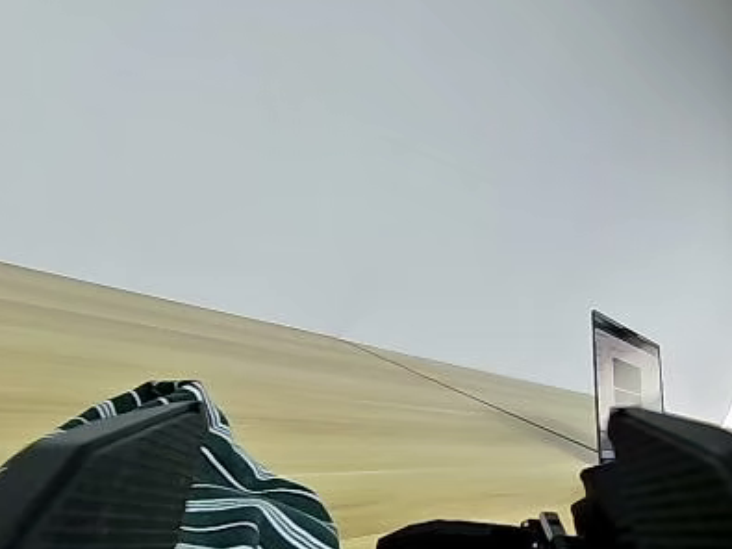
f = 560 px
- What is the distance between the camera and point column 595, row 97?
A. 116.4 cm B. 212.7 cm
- A
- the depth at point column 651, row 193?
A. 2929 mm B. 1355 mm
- B
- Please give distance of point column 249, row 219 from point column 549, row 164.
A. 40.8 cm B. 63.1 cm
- B
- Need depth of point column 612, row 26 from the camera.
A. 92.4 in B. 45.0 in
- B
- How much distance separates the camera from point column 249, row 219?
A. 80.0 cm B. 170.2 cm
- A
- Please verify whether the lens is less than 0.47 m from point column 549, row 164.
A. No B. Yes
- A
